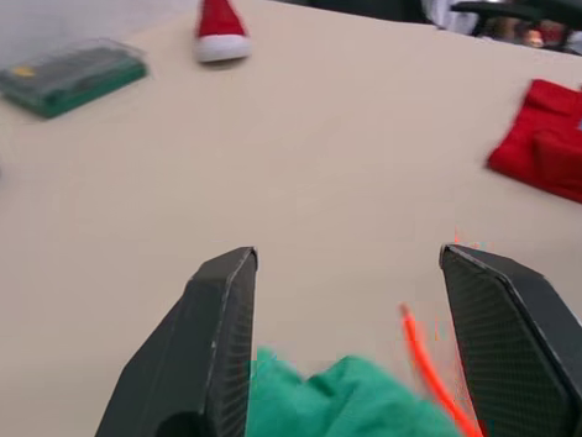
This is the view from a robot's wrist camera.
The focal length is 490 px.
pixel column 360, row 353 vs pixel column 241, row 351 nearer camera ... Pixel column 241, row 351.
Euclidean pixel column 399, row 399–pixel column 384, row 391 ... 0.008m.
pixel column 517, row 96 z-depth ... 0.538m.
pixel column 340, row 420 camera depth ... 0.225m.
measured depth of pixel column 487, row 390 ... 0.078m.
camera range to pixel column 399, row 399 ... 0.235m.
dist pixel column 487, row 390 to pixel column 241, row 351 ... 0.040m.
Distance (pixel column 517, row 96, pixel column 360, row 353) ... 0.397m.
